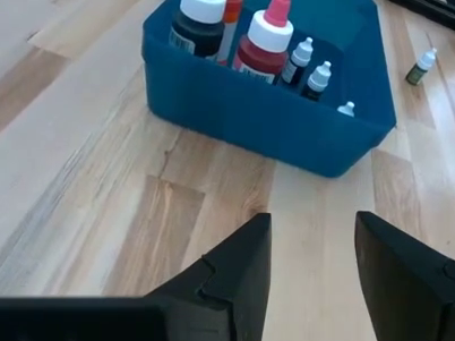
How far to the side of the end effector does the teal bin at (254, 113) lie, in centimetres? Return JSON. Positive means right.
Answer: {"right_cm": -3.2}
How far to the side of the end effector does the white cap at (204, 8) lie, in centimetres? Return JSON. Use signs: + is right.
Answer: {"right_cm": -6.0}
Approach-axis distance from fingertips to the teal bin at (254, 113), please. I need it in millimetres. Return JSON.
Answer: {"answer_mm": 164}
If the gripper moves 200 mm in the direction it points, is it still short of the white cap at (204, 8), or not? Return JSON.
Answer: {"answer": false}
